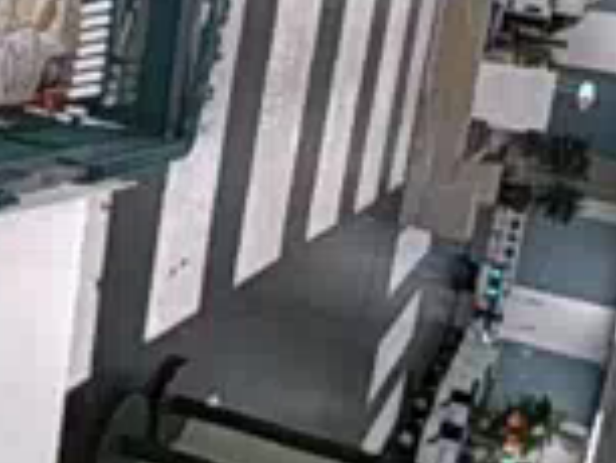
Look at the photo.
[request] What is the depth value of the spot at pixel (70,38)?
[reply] about 0.51 meters
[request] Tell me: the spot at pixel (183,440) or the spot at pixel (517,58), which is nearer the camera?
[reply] the spot at pixel (183,440)
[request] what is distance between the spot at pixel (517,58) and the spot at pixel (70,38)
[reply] about 9.36 meters
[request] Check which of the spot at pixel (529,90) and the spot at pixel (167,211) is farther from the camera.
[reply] the spot at pixel (529,90)
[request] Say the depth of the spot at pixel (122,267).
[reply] about 2.56 meters
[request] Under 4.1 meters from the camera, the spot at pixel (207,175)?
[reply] yep
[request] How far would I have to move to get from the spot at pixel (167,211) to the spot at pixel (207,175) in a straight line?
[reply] about 0.29 meters
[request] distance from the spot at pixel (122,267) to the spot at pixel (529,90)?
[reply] about 6.99 meters
